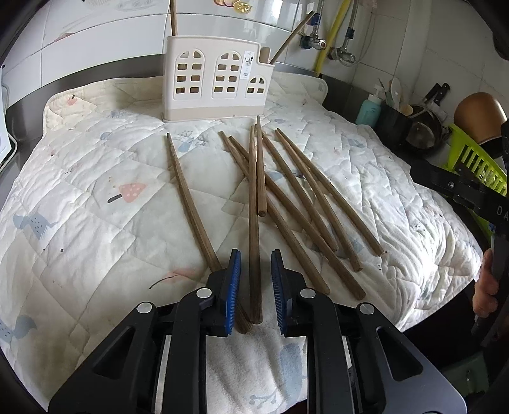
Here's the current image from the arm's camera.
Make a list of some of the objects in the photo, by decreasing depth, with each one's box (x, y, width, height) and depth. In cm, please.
- teal soap bottle: [355, 94, 28, 34], 48.9 cm
- black utensil container: [374, 105, 39, 44], 44.4 cm
- white plastic utensil holder: [163, 36, 111, 86], 24.5 cm
- brown wooden chopstick: [255, 116, 12, 101], 16.9 cm
- brown wooden chopstick: [262, 131, 76, 120], 16.6 cm
- brown wooden chopstick: [277, 128, 108, 128], 15.4 cm
- brown wooden chopstick: [248, 126, 14, 198], 11.4 cm
- brown wooden chopstick: [166, 133, 86, 200], 9.6 cm

